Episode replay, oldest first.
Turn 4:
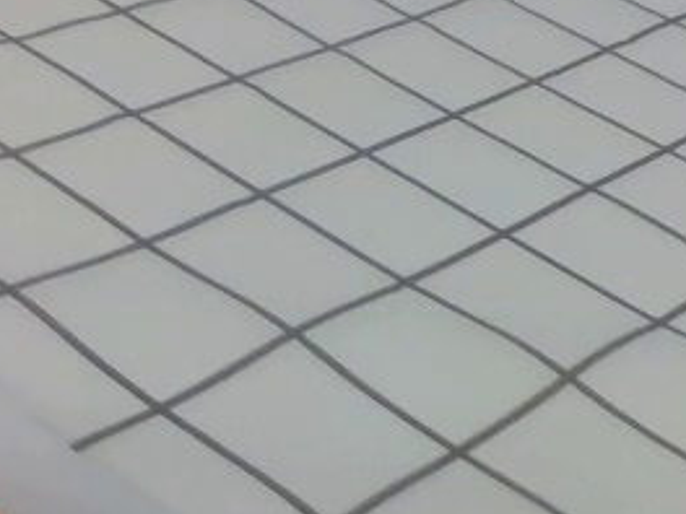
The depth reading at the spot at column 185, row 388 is 32.1 cm.
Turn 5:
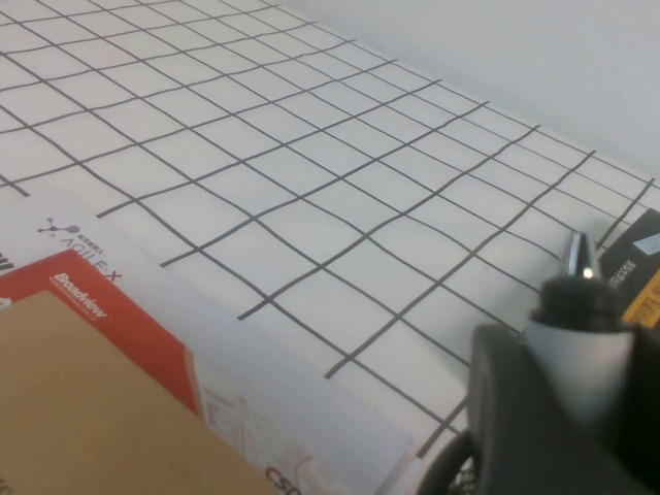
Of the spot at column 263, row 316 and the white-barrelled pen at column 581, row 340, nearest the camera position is the white-barrelled pen at column 581, row 340.
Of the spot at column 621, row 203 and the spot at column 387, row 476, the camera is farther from the spot at column 621, row 203.
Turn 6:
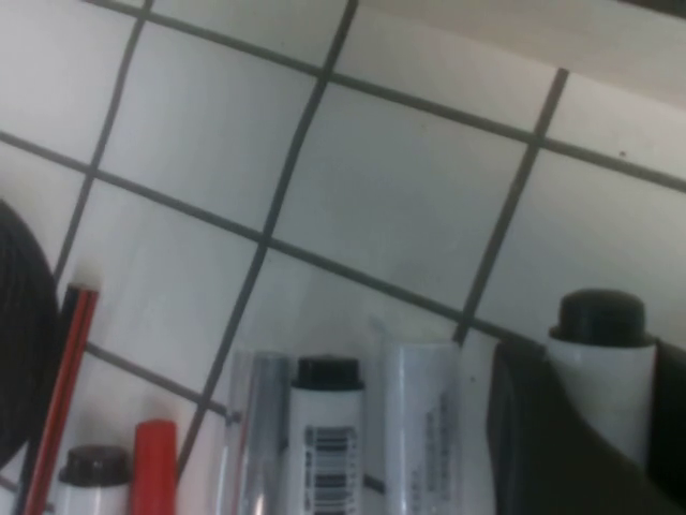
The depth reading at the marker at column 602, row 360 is 10.1 cm.
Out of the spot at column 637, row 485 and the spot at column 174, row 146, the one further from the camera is the spot at column 174, row 146.
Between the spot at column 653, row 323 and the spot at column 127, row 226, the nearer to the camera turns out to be the spot at column 653, row 323.
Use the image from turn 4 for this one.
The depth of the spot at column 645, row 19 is 52.3 cm.
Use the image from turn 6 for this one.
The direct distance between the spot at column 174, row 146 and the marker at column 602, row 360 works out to 11.4 cm.
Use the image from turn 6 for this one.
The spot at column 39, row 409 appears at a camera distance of 16.2 cm.
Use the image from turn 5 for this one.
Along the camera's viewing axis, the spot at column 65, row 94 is 40.1 cm out.
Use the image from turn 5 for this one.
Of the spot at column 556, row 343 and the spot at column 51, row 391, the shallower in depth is the spot at column 556, row 343.
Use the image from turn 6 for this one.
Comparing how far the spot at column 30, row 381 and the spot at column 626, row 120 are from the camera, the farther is the spot at column 30, row 381.
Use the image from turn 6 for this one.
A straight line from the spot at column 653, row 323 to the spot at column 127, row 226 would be 12.5 cm long.
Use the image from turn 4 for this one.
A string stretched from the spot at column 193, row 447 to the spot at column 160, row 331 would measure 3.9 cm.
